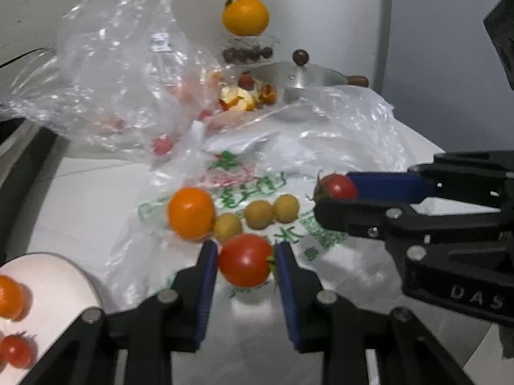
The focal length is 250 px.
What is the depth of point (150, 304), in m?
0.07
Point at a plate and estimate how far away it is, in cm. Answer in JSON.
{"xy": [51, 274], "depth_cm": 15.9}
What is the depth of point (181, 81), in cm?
31.3
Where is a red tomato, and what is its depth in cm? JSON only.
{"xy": [245, 259], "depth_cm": 11.4}
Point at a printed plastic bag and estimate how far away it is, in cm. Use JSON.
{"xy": [311, 248], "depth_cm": 21.1}
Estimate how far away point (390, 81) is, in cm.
53.9
